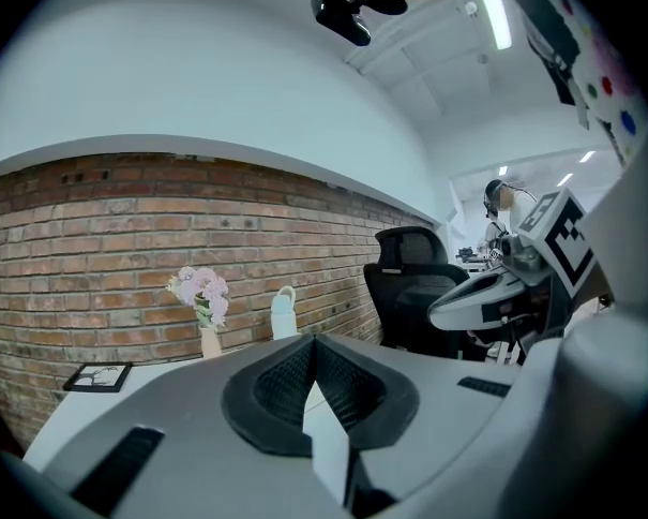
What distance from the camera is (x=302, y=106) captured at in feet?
1.723

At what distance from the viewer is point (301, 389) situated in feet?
0.284

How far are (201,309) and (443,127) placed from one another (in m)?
3.561

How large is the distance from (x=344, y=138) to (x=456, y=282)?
0.780m

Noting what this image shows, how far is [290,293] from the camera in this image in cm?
53.8

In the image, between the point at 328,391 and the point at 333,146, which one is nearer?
the point at 328,391

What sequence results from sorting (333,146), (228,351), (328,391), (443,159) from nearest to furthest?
(328,391) → (228,351) → (333,146) → (443,159)

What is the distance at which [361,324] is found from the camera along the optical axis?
93.6cm

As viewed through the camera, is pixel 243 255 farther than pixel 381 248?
No

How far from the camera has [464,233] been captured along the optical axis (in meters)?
3.607

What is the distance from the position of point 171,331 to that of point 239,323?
0.752ft

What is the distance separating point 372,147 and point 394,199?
1.252 feet

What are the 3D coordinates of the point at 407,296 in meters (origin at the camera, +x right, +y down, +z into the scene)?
(0.329, 0.146, 0.595)

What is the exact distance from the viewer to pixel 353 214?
0.930 metres

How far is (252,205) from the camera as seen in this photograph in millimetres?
556

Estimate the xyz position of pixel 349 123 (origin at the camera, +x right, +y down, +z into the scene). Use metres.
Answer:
(0.150, -0.739, 0.722)

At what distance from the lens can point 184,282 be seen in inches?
12.12

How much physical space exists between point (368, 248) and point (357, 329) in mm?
502

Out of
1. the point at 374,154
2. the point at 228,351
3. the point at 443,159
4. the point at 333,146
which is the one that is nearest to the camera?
the point at 228,351

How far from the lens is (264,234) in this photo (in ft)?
1.920

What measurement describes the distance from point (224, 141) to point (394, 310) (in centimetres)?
90.1

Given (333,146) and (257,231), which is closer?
(257,231)

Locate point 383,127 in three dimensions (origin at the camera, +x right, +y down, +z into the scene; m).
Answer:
(0.483, -1.030, 1.014)
